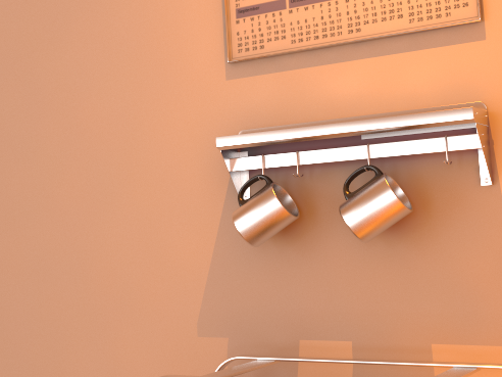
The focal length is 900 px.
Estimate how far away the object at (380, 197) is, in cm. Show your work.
Endpoints: (352, 172), (390, 226)
Real size ~ 9.4 cm
Size in the image = sqrt((390 - 352)**2 + (226 - 172)**2) = 66 px
Distance from the camera = focal length * real size / size in the image = 900 * 9.4 / 66 = 128.2 cm
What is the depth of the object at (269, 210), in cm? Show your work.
Endpoints: (236, 229), (286, 191)
Real size ~ 9.6 cm
Size in the image = sqrt((286 - 236)**2 + (229 - 191)**2) = 63 px
Distance from the camera = focal length * real size / size in the image = 900 * 9.6 / 63 = 137.1 cm
